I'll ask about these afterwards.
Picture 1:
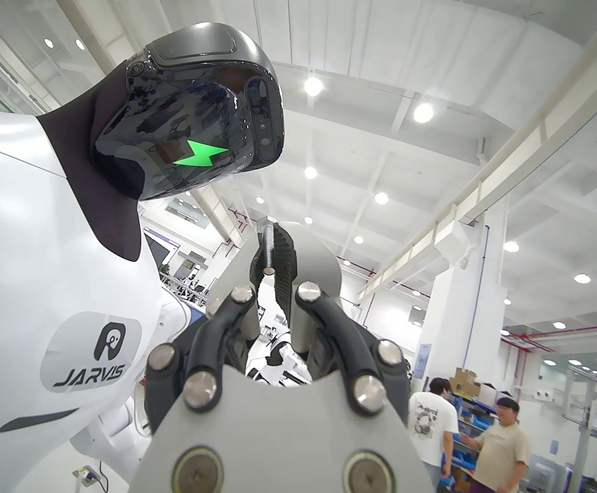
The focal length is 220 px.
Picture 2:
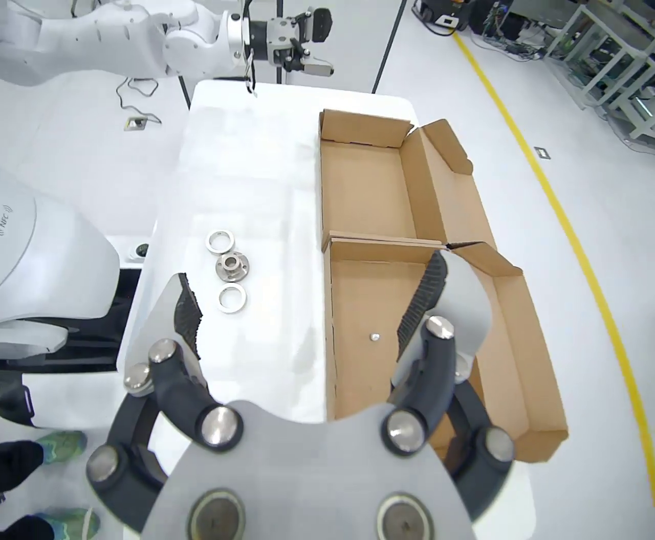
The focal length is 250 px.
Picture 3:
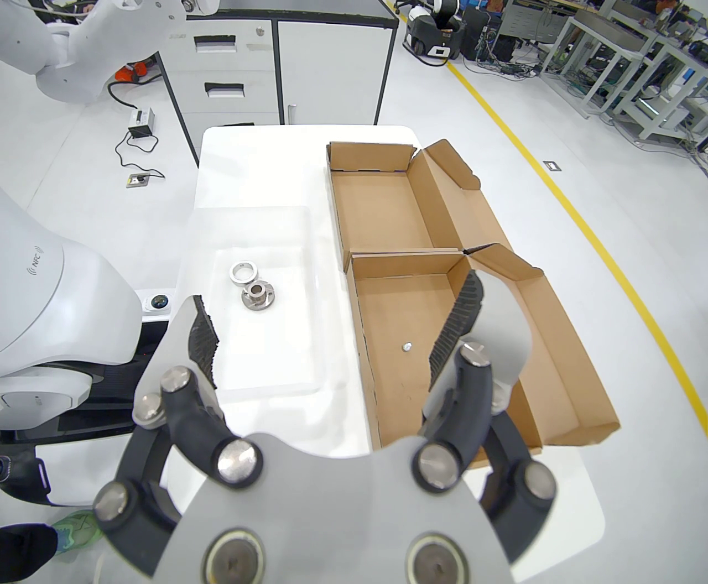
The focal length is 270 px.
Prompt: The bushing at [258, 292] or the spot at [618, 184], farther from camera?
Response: spot at [618, 184]

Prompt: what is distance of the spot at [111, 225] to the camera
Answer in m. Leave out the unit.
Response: 1.4

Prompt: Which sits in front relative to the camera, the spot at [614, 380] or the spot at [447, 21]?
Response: spot at [614, 380]

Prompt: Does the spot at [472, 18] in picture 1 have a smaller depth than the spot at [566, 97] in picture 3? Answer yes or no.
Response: yes

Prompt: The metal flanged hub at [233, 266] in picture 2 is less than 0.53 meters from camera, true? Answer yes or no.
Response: yes

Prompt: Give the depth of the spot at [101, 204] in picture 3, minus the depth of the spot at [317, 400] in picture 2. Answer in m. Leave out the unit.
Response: 1.1

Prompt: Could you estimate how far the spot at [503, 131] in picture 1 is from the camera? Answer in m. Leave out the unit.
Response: 3.2

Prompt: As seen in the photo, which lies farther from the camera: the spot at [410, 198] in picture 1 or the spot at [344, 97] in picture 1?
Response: spot at [410, 198] in picture 1

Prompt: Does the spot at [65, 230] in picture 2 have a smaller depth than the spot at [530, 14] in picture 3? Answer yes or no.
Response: yes

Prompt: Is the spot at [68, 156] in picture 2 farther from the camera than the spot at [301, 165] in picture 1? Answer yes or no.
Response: no

